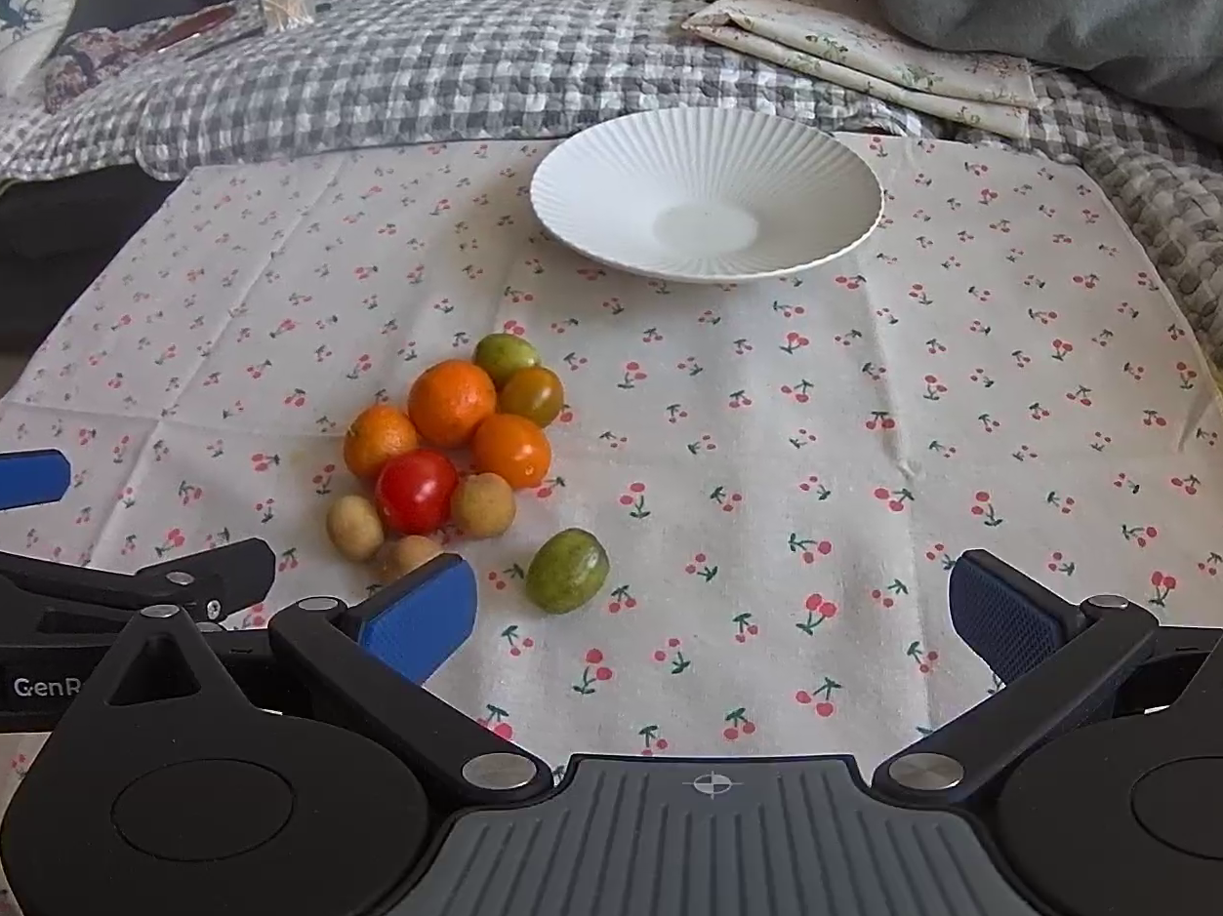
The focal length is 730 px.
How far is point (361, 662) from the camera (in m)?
0.071
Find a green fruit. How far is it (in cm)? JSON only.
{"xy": [569, 570], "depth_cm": 26.7}
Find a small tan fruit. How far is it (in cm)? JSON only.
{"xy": [352, 521], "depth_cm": 27.8}
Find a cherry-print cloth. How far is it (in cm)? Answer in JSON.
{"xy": [781, 459], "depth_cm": 33.2}
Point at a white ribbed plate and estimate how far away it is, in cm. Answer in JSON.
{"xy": [689, 191], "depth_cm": 49.2}
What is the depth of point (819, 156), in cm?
48.7
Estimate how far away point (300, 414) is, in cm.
35.0
